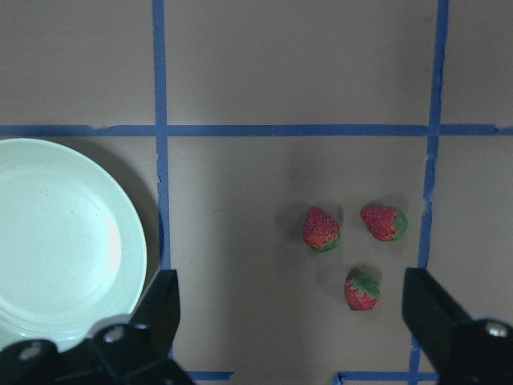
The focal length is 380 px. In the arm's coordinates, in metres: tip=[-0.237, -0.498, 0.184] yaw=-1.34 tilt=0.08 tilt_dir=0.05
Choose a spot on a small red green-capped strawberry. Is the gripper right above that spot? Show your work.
Small red green-capped strawberry: pixel (321, 230)
Where the gripper would land: (277, 208)
Offset right in the picture ≈ 0.036 m
Offset up in the picture ≈ -0.015 m
Picture right, in the arm's axes = (cos(yaw), sin(yaw)) = (cos(-1.34), sin(-1.34)) = (0.229, -0.973)
Picture up, in the arm's axes = (-sin(yaw), cos(yaw)) = (0.973, 0.229)
Move = offset right × picture right + offset up × picture up = 0.036 × (0.229, -0.973) + (-0.015) × (0.973, 0.229) = (-0.006, -0.038) m
New position = tip + move = (-0.237, -0.498) + (-0.006, -0.038) = (-0.243, -0.536) m
Distance to move = √((-0.006)² + (-0.038)²) = 0.038 m
Lined up (within 0.02 m)? 0.038 ≥ 0.02, so no
